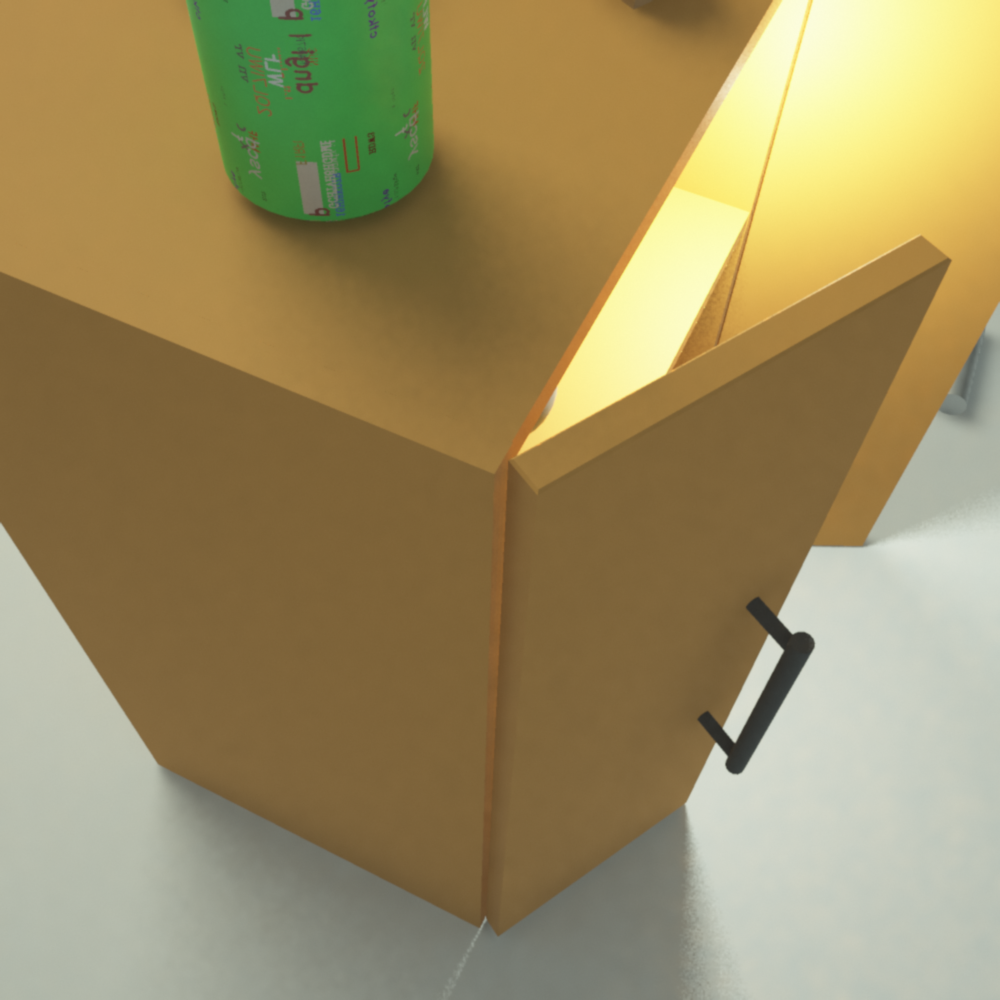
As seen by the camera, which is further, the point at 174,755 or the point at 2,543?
the point at 2,543

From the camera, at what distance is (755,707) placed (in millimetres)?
558

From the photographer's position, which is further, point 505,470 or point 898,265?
point 898,265

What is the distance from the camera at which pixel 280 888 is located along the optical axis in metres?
0.769

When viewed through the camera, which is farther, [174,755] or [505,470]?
[174,755]

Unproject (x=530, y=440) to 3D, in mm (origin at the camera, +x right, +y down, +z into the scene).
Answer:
(14, -28, 533)

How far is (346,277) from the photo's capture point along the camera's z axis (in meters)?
0.350

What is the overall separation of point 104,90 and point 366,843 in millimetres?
482

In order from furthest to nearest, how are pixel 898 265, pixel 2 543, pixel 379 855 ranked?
pixel 2 543 > pixel 379 855 > pixel 898 265

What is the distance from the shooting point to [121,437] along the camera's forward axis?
1.320ft

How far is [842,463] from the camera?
1.466ft

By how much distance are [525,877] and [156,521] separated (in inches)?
13.30

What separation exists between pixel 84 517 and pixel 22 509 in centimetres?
4.8

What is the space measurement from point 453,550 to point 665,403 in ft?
0.267

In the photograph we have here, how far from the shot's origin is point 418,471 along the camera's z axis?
327 millimetres

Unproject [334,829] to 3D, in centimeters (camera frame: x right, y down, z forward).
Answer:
(-10.5, 20.9, 72.4)

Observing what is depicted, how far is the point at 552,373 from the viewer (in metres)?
0.331

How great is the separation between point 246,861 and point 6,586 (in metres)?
0.300

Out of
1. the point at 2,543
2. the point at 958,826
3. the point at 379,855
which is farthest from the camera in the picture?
the point at 2,543

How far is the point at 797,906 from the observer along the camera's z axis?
770 mm

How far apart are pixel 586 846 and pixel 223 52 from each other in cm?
53.4

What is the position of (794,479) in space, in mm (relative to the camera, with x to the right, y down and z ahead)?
(110, -8, 427)

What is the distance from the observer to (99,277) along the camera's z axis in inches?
13.65
